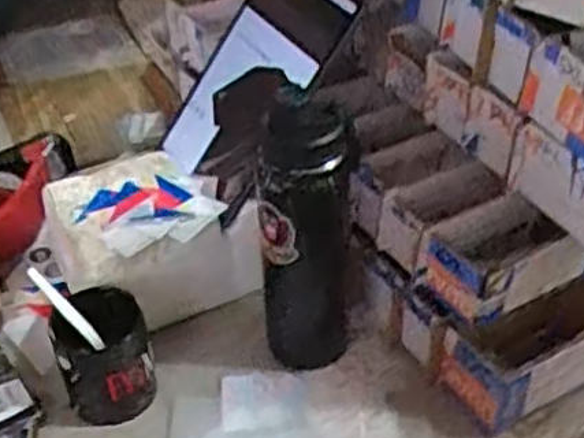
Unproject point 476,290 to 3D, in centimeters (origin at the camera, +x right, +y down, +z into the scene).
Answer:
(15.7, 6.1, 74.5)

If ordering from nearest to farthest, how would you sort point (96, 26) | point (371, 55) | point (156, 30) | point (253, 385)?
point (253, 385) < point (371, 55) < point (156, 30) < point (96, 26)

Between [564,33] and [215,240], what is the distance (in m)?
0.388

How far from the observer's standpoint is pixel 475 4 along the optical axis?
0.754 meters

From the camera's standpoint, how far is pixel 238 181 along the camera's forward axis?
861 mm

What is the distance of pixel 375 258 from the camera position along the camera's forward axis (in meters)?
0.859

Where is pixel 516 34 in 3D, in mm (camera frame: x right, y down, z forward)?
(181, -148, 707)

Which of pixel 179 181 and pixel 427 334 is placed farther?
pixel 179 181

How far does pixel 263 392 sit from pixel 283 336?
7.2 centimetres

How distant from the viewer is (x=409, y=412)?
0.800 m

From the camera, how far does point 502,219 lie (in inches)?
30.78

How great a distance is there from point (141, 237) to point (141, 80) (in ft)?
2.230

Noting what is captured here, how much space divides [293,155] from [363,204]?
0.153 metres

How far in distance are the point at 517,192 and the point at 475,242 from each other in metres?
0.060

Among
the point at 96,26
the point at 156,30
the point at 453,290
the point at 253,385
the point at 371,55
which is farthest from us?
the point at 96,26

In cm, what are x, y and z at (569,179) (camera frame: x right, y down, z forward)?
(22.7, -3.2, 71.6)

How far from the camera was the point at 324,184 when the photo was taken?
0.732 metres

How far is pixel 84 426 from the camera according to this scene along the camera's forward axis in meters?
0.801

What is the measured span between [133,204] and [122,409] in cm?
20.0

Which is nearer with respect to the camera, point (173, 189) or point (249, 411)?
point (249, 411)

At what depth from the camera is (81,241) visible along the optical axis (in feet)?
2.727

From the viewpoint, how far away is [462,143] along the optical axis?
2.689 feet

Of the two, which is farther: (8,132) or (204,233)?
(8,132)
